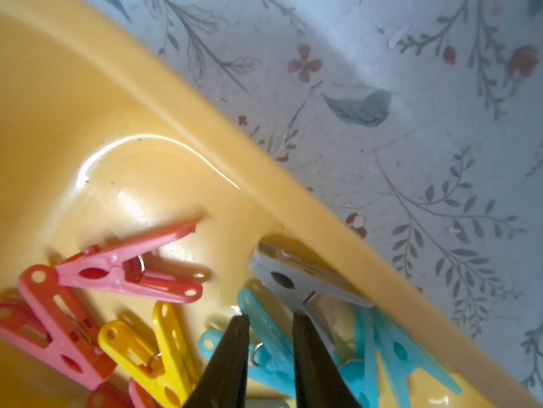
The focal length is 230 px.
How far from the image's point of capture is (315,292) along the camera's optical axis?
0.100 m

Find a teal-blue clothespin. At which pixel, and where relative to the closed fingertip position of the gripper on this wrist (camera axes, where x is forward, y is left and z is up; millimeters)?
(266, 340), offset (8, 2, -8)

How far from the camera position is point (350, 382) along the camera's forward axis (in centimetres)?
10.6

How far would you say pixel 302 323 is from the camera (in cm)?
9.0

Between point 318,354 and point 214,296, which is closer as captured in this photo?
point 318,354

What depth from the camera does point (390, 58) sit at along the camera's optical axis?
0.091 m

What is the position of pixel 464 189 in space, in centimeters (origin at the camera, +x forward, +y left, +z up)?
(10.3, -8.7, 0.6)

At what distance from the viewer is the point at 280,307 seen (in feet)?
0.354

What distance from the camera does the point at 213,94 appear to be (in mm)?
92

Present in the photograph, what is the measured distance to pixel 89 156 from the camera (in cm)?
9.0

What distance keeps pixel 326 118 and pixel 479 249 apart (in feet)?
0.309

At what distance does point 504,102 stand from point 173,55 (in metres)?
0.138

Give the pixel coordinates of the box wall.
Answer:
(265, 170)

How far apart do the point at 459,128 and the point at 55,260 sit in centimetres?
18.4

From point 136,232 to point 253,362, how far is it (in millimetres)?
76

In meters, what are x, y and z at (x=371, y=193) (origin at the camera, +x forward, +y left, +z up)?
(0.102, -0.045, 0.004)

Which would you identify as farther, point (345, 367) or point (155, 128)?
point (345, 367)

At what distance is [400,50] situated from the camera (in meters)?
0.090
